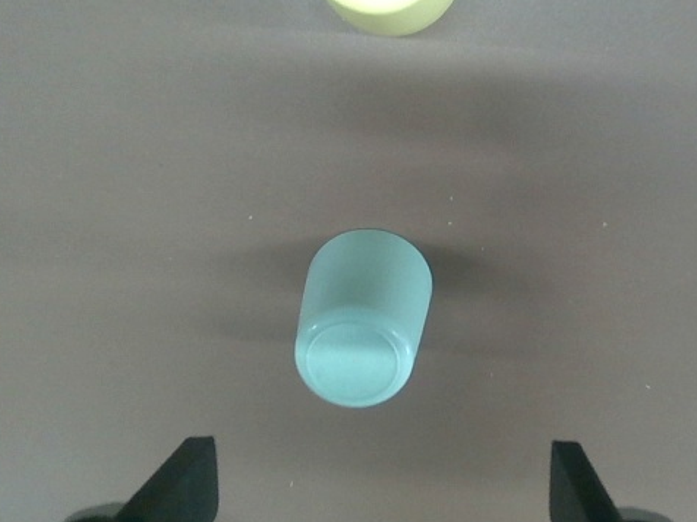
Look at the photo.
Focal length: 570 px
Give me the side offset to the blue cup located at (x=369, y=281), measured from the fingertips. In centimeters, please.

It comes to 1.7 centimeters to the left.

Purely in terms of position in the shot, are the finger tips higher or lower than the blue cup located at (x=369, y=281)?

The finger tips are lower in the shot.

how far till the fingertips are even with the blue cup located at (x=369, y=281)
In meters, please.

Roughly 0.126 meters ahead of the tips.

